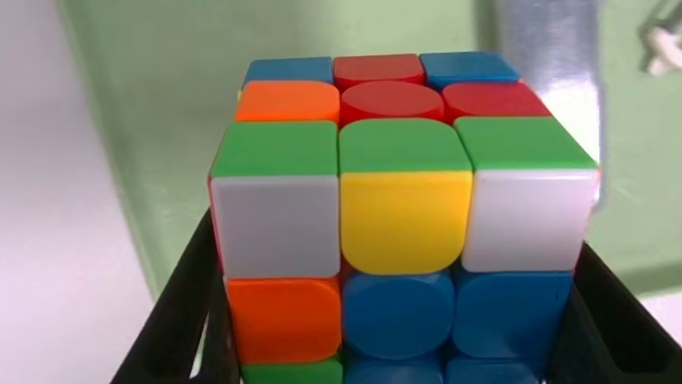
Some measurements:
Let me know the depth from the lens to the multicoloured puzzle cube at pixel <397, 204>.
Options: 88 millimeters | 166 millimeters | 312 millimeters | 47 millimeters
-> 88 millimeters
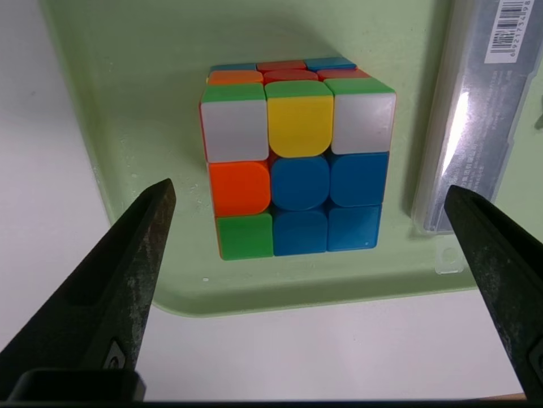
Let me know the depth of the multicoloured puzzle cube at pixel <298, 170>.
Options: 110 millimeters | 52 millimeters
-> 110 millimeters
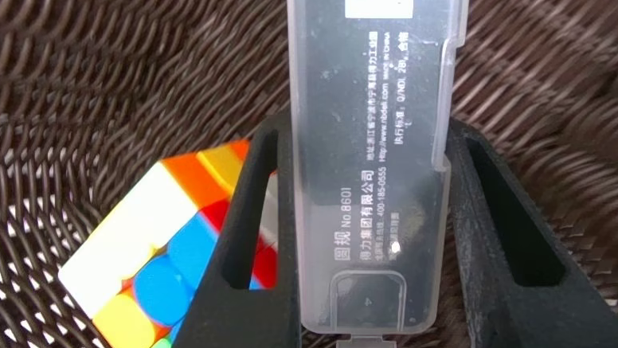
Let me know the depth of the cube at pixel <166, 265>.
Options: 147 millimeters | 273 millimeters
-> 147 millimeters
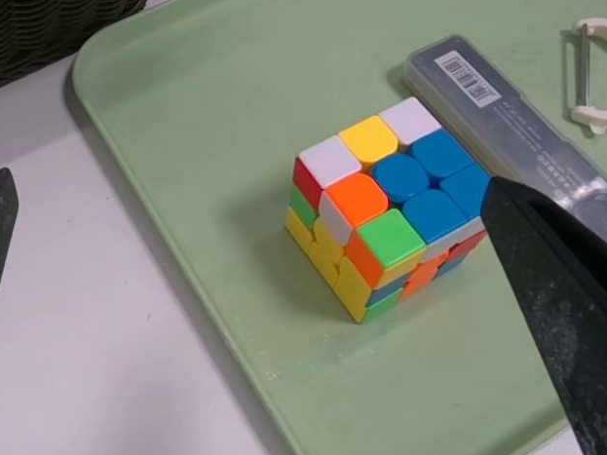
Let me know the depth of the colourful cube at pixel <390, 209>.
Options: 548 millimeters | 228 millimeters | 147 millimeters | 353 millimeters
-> 228 millimeters
